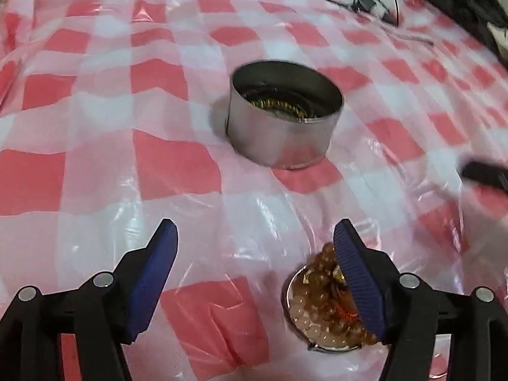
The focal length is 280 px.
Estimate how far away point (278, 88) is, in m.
0.273
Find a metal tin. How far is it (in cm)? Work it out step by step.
Location: (267, 123)
Opposite edges: (228, 109), (338, 119)
Apparent span = sqrt((338 - 228)^2 + (119 - 109)^2) = 110 px
Physical span ≈ 8.6 cm
Depth = focal length * physical span / apparent span = 280 * 8.6 / 110 = 21.9 cm
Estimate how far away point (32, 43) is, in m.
0.253
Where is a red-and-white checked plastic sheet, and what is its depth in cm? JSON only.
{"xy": [45, 137], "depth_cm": 17.3}
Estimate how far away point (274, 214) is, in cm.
18.9
